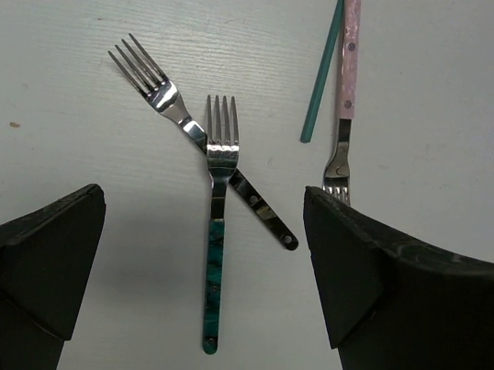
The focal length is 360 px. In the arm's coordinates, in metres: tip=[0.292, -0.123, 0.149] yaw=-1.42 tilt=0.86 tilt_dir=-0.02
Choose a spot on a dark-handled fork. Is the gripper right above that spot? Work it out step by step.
Dark-handled fork: pixel (169, 100)
Going straight down, the gripper lands at: (177, 168)
Gap right in the image ≈ -0.006 m
Gap up in the image ≈ 0.054 m
Image right, in the arm's axes = (cos(yaw), sin(yaw)) = (cos(-1.42), sin(-1.42)) = (0.150, -0.989)
Image up, in the arm's axes = (-sin(yaw), cos(yaw)) = (0.989, 0.150)
Move = gap right × image right + gap up × image up = -0.006 × (0.150, -0.989) + 0.054 × (0.989, 0.150) = (0.053, 0.014) m
New position = tip + move = (0.292, -0.123) + (0.053, 0.014) = (0.345, -0.109) m
Length of the move = √(0.053² + 0.014²) = 0.055 m
Lined up (within 0.02 m)? 0.055 ≥ 0.02, so no
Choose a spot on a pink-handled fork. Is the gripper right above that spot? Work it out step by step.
Pink-handled fork: pixel (349, 59)
Going straight down, the gripper lands at: (177, 168)
Gap right in the image ≈ 0.138 m
Gap up in the image ≈ 0.087 m
Image right, in the arm's axes = (cos(yaw), sin(yaw)) = (cos(-1.42), sin(-1.42)) = (0.150, -0.989)
Image up, in the arm's axes = (-sin(yaw), cos(yaw)) = (0.989, 0.150)
Move = gap right × image right + gap up × image up = 0.138 × (0.150, -0.989) + 0.087 × (0.989, 0.150) = (0.107, -0.123) m
New position = tip + move = (0.292, -0.123) + (0.107, -0.123) = (0.399, -0.246) m
Length of the move = √(0.107² + (-0.123)²) = 0.163 m
Lined up (within 0.02 m)? 0.163 ≥ 0.02, so no
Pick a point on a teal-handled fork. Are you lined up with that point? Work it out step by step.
Teal-handled fork: pixel (215, 284)
Going straight down, the gripper lands at: (177, 168)
Gap right in the image ≈ 0.029 m
Gap up in the image ≈ -0.093 m
Image right, in the arm's axes = (cos(yaw), sin(yaw)) = (cos(-1.42), sin(-1.42)) = (0.150, -0.989)
Image up, in the arm's axes = (-sin(yaw), cos(yaw)) = (0.989, 0.150)
Move = gap right × image right + gap up × image up = 0.029 × (0.150, -0.989) + (-0.093) × (0.989, 0.150) = (-0.088, -0.043) m
New position = tip + move = (0.292, -0.123) + (-0.088, -0.043) = (0.204, -0.166) m
Length of the move = √((-0.088)² + (-0.043)²) = 0.098 m
Lined up (within 0.02 m)? 0.098 ≥ 0.02, so no
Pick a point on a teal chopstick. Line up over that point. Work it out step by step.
Teal chopstick: pixel (331, 40)
Going straight down, the gripper lands at: (177, 168)
Gap right in the image ≈ 0.125 m
Gap up in the image ≈ 0.103 m
Image right, in the arm's axes = (cos(yaw), sin(yaw)) = (cos(-1.42), sin(-1.42)) = (0.150, -0.989)
Image up, in the arm's axes = (-sin(yaw), cos(yaw)) = (0.989, 0.150)
Move = gap right × image right + gap up × image up = 0.125 × (0.150, -0.989) + 0.103 × (0.989, 0.150) = (0.121, -0.108) m
New position = tip + move = (0.292, -0.123) + (0.121, -0.108) = (0.413, -0.231) m
Length of the move = √(0.121² + (-0.108)²) = 0.162 m
Already lined up (within 0.02 m)? 0.162 ≥ 0.02, so no
